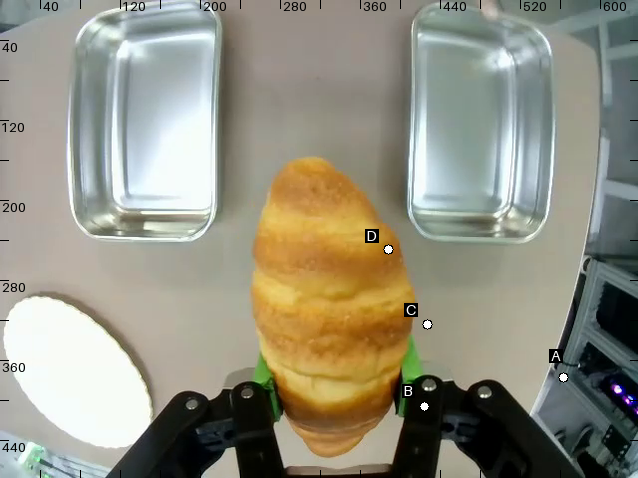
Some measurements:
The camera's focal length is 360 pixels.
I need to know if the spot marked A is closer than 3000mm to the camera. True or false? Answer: true
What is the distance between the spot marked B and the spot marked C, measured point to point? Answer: about 262mm
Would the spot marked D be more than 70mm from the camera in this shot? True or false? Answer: true
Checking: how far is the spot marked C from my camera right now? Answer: about 340mm
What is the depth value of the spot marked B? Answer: about 91mm
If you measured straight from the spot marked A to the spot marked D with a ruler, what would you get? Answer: about 1708mm
